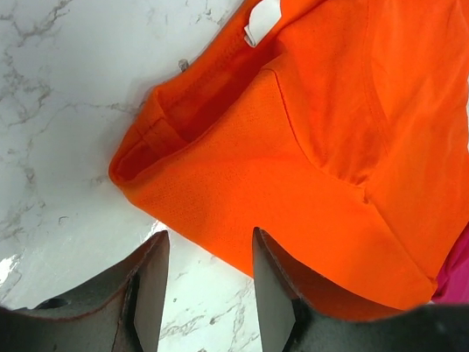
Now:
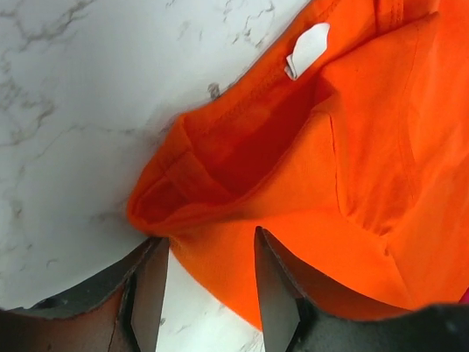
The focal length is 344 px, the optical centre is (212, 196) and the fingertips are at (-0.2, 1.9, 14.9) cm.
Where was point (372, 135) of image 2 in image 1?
[336, 90]
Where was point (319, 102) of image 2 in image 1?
[269, 61]
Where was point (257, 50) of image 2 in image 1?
[219, 26]
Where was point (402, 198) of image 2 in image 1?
[374, 148]
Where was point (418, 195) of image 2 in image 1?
[392, 145]
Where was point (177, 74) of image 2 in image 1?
[149, 54]
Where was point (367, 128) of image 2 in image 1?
[331, 83]
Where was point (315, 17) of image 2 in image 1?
out of view
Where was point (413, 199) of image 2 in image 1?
[386, 148]
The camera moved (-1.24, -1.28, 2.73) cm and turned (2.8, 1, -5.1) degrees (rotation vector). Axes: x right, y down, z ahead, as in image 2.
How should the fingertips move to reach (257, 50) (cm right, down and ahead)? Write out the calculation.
In image 1: (219, 26)
Lens distortion: small
Without the rotation = (219, 26) rotated by (-2.8, -1, 5.1) degrees = (227, 47)
Parallax in x = 227 - 257 = -30 px
Pixels from centre = 227 - 212 = 15 px
Depth = (focal length * move right - pixels from centre * move ahead) / parallax = (344 * (-1.24) - 15 * 2.73) / (-30) = (-426.56 - 40.95) / (-30) = -467.51 / (-30) = 15.6 cm
Right of the camera = (x - centre x) * depth / focal length = (257 - 212) * 15.6 / 344 = 2.0 cm
Down from the camera = (y - centre y) * depth / focal length = (50 - 196) * 15.6 / 344 = -6.6 cm
Offset = (right, down, depth) - fingertips = (2.0, -6.6, 15.6) - (-0.2, 1.9, 14.9) = (2.2, -8.5, 0.7) cm
Would closing now pinch that exact spot? no
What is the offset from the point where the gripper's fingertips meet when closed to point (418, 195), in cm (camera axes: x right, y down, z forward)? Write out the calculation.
In image 1: (392, 145)
Lens distortion: small
Without the rotation = (392, 145) rotated by (-2.8, -1, 5.1) degrees = (387, 178)
Parallax in x = 387 - 418 = -31 px
Pixels from centre = 387 - 212 = 175 px
Depth = (focal length * move right - pixels from centre * move ahead) / parallax = (344 * (-1.24) - 175 * 2.73) / (-31) = (-426.56 - 477.75) / (-31) = -904.31 / (-31) = 29.2 cm
Right of the camera ≈ 17.7 cm
Down from the camera ≈ -0.1 cm
Offset = (right, down, depth) - fingertips = (17.7, -0.1, 29.2) - (-0.2, 1.9, 14.9) = (17.9, -2.0, 14.3) cm
Would closing now pinch that exact spot? no
